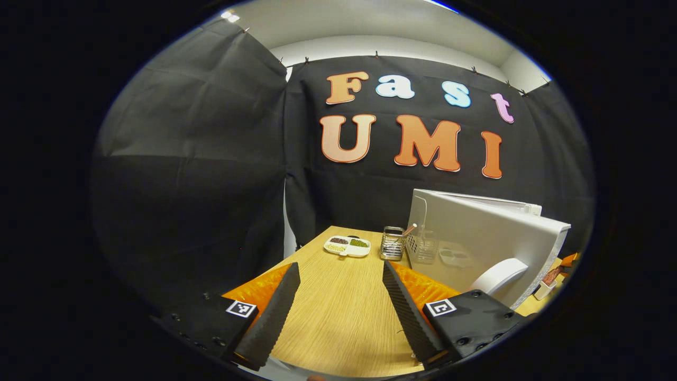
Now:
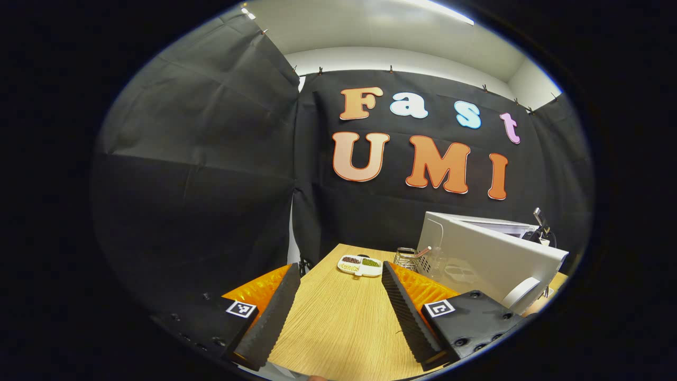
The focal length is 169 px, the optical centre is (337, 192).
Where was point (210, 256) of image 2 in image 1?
[206, 243]
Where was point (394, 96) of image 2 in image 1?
[380, 79]
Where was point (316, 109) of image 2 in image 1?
[303, 97]
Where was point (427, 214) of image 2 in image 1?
[415, 191]
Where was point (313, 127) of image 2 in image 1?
[302, 114]
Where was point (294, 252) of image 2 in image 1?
[289, 237]
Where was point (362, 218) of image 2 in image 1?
[353, 200]
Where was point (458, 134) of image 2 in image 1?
[447, 112]
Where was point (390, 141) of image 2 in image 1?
[377, 122]
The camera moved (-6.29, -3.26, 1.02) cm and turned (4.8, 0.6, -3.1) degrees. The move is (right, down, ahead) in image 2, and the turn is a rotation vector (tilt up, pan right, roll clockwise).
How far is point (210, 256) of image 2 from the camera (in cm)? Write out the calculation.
In image 1: (206, 243)
Lens distortion: too large to triangulate
Depth by eye ≈ 46.4 cm
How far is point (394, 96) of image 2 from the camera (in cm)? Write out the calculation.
In image 1: (380, 79)
Lens distortion: too large to triangulate
Depth by eye ≈ 89.5 cm
